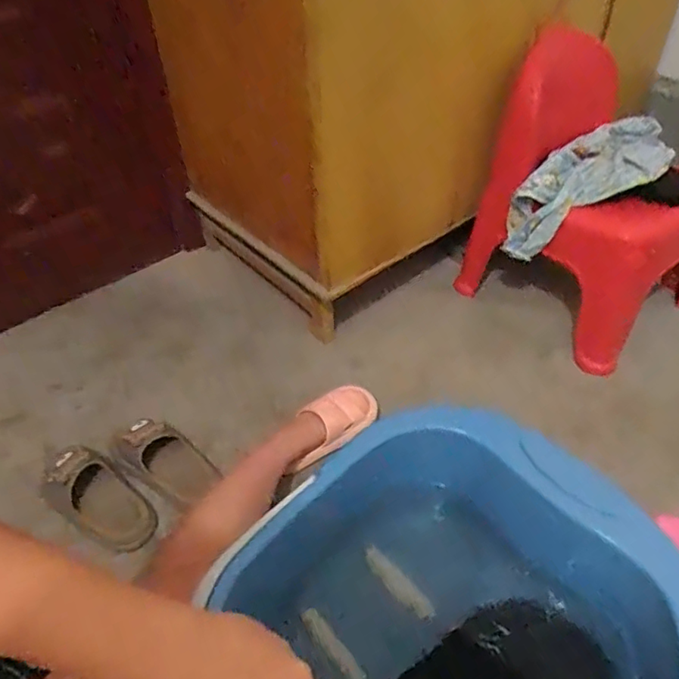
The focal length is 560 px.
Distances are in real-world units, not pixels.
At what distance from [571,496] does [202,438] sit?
2.444 feet

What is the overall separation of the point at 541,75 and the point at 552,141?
13.5 centimetres

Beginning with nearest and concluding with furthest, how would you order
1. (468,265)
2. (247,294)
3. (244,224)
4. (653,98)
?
(244,224) < (247,294) < (468,265) < (653,98)

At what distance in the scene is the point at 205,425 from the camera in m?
1.089

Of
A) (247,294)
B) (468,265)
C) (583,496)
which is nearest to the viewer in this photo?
(583,496)

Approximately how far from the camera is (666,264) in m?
1.145

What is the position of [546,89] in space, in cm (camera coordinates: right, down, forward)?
(42.8, -51.8, 116.9)

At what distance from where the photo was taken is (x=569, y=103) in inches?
46.79

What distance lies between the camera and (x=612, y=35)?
1336mm

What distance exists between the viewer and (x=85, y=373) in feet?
3.667

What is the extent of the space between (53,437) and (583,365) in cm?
109.2

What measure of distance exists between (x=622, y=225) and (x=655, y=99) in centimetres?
68.8

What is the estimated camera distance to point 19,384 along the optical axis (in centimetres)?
110.1

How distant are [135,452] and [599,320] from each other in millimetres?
952

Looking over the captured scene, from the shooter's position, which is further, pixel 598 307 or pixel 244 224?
pixel 598 307

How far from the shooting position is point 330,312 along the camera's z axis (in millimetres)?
1189

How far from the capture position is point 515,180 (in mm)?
1236

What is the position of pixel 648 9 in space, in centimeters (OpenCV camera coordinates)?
(73.7, -79.0, 135.3)

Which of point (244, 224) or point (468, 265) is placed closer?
point (244, 224)

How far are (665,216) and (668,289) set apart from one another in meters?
0.246

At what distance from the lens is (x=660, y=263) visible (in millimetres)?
1143

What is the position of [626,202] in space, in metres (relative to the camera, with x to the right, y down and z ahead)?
(0.552, -0.265, 1.106)

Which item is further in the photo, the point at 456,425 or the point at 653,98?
the point at 653,98
